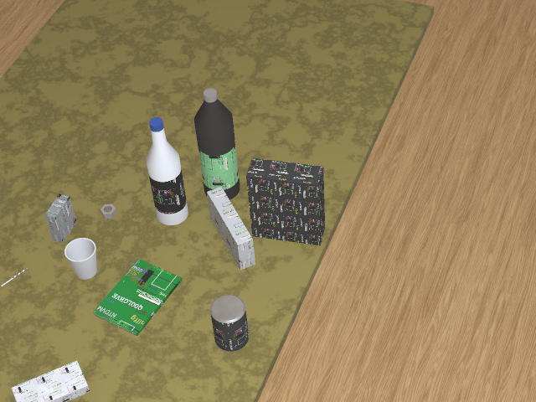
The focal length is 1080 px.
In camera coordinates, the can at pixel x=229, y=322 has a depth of 2.23 meters.
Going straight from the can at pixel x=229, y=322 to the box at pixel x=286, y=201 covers 0.33 meters.
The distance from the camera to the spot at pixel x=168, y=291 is 2.41 meters.
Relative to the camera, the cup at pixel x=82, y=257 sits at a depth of 2.48 meters.
